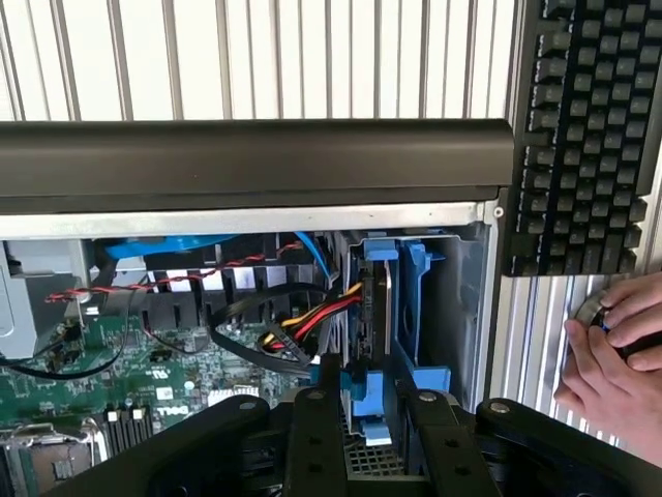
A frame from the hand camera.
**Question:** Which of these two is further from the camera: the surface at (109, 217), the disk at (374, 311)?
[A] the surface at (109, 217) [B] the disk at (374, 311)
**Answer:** B

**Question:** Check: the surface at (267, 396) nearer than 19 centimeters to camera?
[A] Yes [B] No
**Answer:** B

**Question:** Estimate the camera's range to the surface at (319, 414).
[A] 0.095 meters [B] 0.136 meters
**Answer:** A

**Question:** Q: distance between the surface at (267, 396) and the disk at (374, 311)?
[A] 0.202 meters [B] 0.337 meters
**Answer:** A

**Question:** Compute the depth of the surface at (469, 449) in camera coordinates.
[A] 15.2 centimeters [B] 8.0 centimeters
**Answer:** B

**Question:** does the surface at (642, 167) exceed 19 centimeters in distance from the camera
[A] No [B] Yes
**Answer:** B

